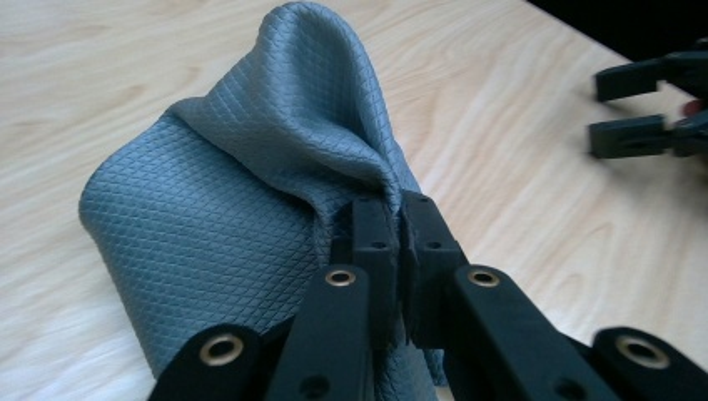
Query: Guess how far the spot at (680, 172) is from the lens. Give it in mm. Use a full sentence.
Result: The camera is separated from the spot at (680, 172) by 254 millimetres.
Query: Give me the direct distance from the grey cloth near (252, 191) to the spot at (32, 151). Give it in mm. Use a full sentence.
Result: The grey cloth near (252, 191) and the spot at (32, 151) sit about 106 millimetres from each other.
Query: Depth reading at the grey cloth near (252, 191) in mm? Use a full sentence.
Result: The image puts the grey cloth near (252, 191) at a depth of 134 millimetres.
Query: So how far away from us is the spot at (161, 346) in this picture in mm? Use a full sentence.
Result: In camera coordinates, the spot at (161, 346) has a depth of 99 millimetres.
Query: the spot at (630, 254) vs the spot at (622, 370), which is further away
Use a full sentence.
Result: Between the spot at (622, 370) and the spot at (630, 254), the one that lies farther from the camera is the spot at (630, 254).
Query: Out of the spot at (429, 146) and the spot at (32, 151), which one is the farther away? Use a full sentence.
Result: Between the spot at (429, 146) and the spot at (32, 151), the object deeper in the scene is the spot at (429, 146).
